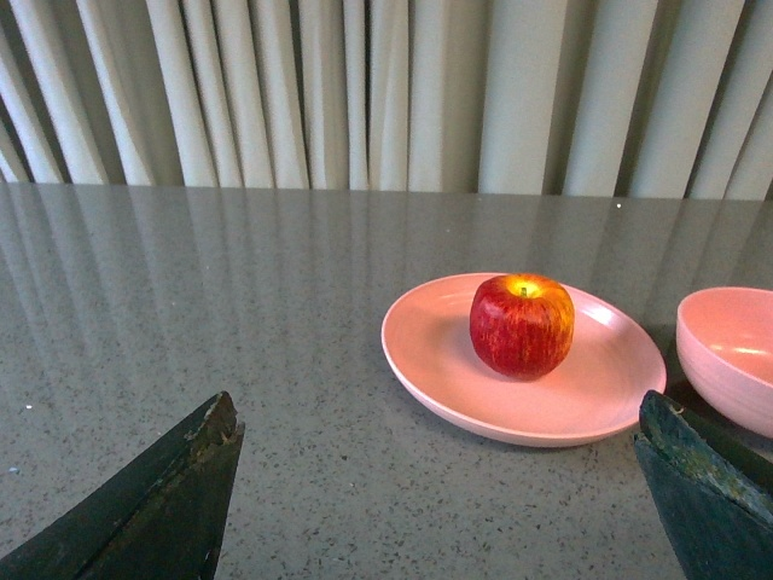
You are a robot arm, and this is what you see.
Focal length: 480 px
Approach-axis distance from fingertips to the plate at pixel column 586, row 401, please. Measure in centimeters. 16 centimeters
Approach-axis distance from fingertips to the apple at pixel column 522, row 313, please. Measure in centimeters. 18 centimeters
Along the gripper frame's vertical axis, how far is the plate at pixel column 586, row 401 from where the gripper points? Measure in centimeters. Down by 15 centimeters
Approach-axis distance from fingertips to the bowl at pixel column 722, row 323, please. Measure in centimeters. 22 centimeters
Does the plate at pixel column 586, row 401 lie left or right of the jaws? Right
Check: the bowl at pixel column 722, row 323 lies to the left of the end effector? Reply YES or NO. NO
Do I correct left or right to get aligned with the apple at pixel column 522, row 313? Right
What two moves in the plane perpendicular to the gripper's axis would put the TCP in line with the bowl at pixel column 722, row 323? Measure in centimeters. Right by 24 centimeters, down by 13 centimeters
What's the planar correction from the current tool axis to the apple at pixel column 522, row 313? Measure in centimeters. Right by 8 centimeters, down by 9 centimeters
